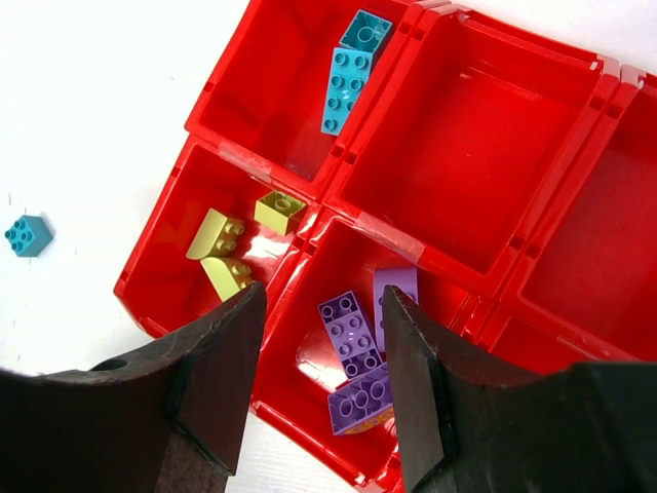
How much distance lies between the loose teal lego at (28, 235) and the surface at (70, 343), point to point? In meters, please. Use a full sentence.
Answer: The distance separating the loose teal lego at (28, 235) and the surface at (70, 343) is roughly 0.119 metres.
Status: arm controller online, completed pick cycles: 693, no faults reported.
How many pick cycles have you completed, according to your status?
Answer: I have completed 693 pick cycles.
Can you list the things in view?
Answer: Red bins, teal, yellow and purple toy bricks, a white surface, black gripper fingers
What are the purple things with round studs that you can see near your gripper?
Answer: Toy building bricks
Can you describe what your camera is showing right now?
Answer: My black gripper fingers are over a group of red bins on a white surface, with toy bricks sorted by colour in some of the bins and one teal brick lying outside them.
